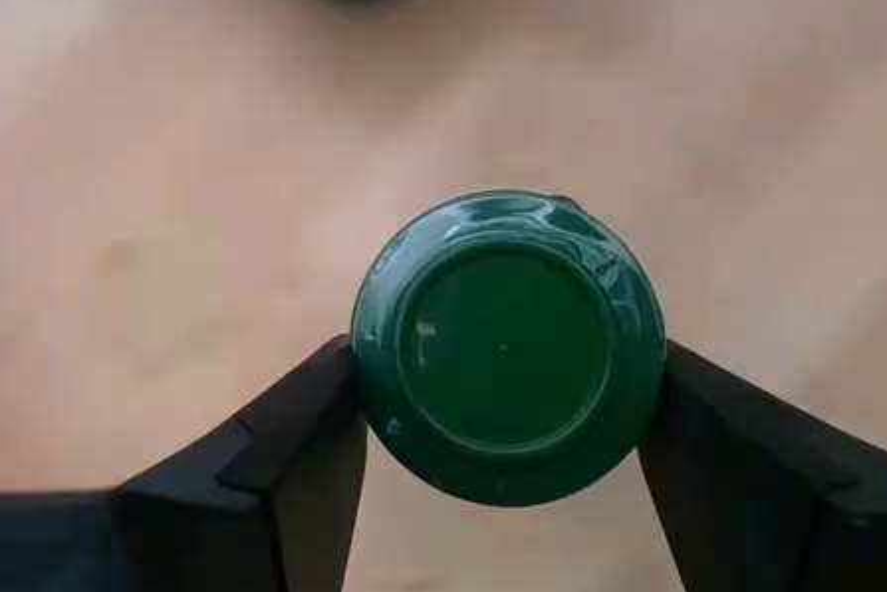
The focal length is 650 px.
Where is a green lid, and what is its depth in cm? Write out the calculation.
Position in the image: (506, 344)
Endpoints: (350, 348), (665, 348)
Size in the image = 665 - 350 = 315 px
Actual size ≈ 4.3 cm
Distance = focal length · actual size / size in the image = 650 · 4.3 / 315 = 8.9 cm
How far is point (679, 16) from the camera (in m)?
0.193
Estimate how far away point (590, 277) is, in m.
0.083
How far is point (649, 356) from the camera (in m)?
0.086
